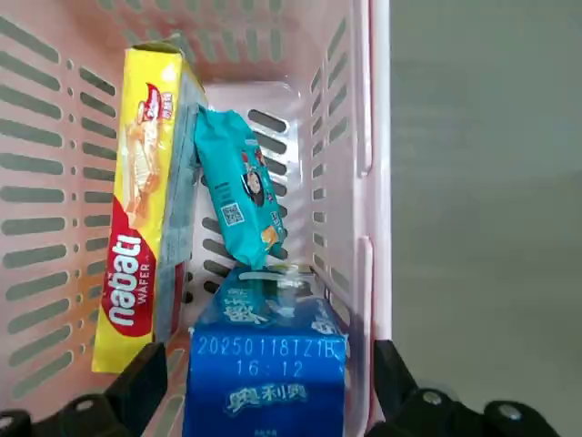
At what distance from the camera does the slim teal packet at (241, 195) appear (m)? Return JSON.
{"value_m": 0.255}
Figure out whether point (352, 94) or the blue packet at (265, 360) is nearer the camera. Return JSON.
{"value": "blue packet at (265, 360)"}
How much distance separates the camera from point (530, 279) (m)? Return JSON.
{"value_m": 0.319}
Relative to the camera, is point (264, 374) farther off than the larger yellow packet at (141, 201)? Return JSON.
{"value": false}
